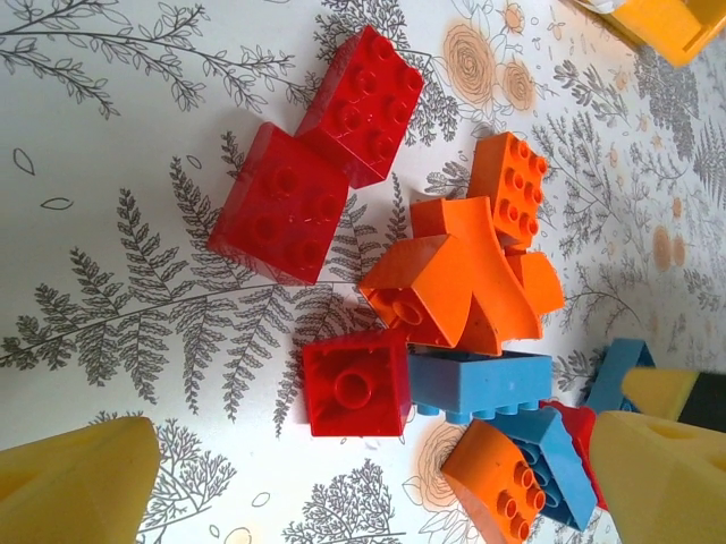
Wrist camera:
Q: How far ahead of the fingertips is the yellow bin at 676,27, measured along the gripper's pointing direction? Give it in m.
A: about 0.274 metres
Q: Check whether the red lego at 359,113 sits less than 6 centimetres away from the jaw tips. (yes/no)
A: no
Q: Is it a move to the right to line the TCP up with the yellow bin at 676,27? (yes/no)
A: yes
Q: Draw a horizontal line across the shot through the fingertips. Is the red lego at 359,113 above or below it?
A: above
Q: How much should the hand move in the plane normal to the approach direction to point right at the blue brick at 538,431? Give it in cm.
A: right 7.5 centimetres, down 7.9 centimetres
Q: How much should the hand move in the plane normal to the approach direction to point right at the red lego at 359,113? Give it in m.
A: left 0.005 metres, up 0.055 metres
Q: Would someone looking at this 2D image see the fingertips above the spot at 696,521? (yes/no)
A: yes
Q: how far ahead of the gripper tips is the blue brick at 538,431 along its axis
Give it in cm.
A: about 7.8 centimetres
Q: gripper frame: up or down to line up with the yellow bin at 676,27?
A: up
